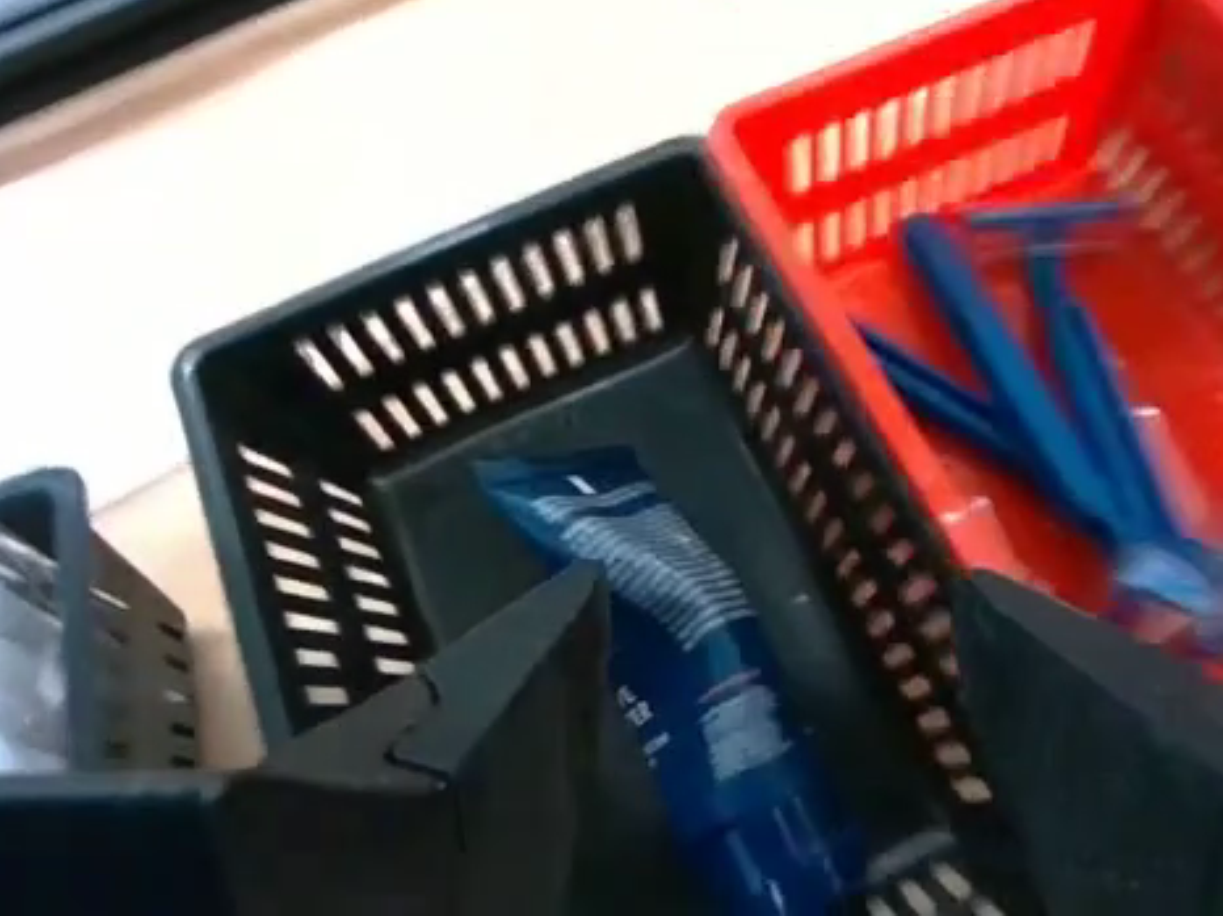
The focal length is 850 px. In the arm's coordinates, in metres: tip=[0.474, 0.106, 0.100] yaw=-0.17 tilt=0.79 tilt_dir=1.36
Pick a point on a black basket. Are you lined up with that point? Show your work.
Black basket: pixel (589, 324)
Where the gripper would land if it went straight down: (752, 671)
Error right in the picture ≈ -0.035 m
Error up in the picture ≈ 0.080 m
Picture right, in the arm's axes = (cos(yaw), sin(yaw)) = (cos(-0.17), sin(-0.17)) = (0.986, -0.169)
Picture up, in the arm's axes = (-sin(yaw), cos(yaw)) = (0.169, 0.986)
Move = error right × picture right + error up × picture up = -0.035 × (0.986, -0.169) + 0.080 × (0.169, 0.986) = (-0.021, 0.085) m
New position = tip + move = (0.474, 0.106) + (-0.021, 0.085) = (0.453, 0.191) m
Distance to move = √((-0.021)² + 0.085²) = 0.088 m
Lined up (within 0.02 m)? 0.088 ≥ 0.02, so no
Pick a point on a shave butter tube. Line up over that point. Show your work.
Shave butter tube: pixel (770, 841)
Where the gripper would land if it went straight down: (752, 671)
Error right in the picture ≈ 0.003 m
Error up in the picture ≈ -0.028 m
Picture right, in the arm's axes = (cos(yaw), sin(yaw)) = (cos(-0.17), sin(-0.17)) = (0.986, -0.169)
Picture up, in the arm's axes = (-sin(yaw), cos(yaw)) = (0.169, 0.986)
Move = error right × picture right + error up × picture up = 0.003 × (0.986, -0.169) + (-0.028) × (0.169, 0.986) = (-0.002, -0.028) m
New position = tip + move = (0.474, 0.106) + (-0.002, -0.028) = (0.472, 0.078) m
Distance to move = √((-0.002)² + (-0.028)²) = 0.028 m
Lined up to begin with (within 0.02 m)? 0.028 ≥ 0.02, so no
